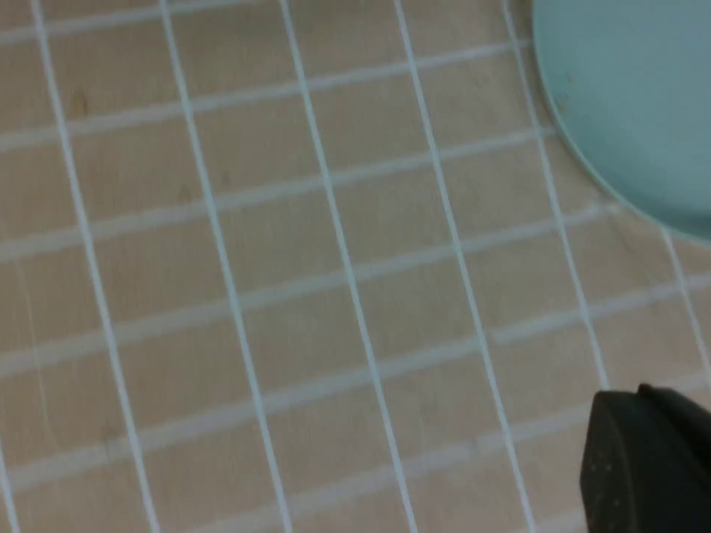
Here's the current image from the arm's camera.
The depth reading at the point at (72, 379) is 25.8 centimetres.
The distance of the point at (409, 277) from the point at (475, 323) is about 3.4 centimetres.
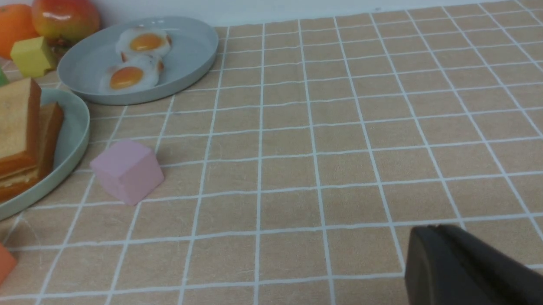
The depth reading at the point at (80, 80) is 45.7 centimetres.
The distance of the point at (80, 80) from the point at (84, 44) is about 6.9 centimetres.
